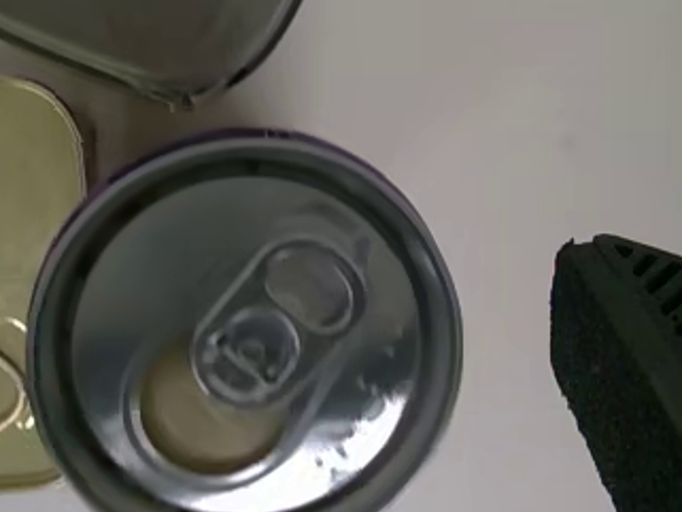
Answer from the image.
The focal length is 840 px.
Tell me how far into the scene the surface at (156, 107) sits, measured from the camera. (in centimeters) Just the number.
24.5

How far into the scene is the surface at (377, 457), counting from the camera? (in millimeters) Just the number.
112

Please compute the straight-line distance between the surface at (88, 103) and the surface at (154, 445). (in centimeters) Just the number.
15.8

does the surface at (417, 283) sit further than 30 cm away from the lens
no

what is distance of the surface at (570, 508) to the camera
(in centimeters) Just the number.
28.5

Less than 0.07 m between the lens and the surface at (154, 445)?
no

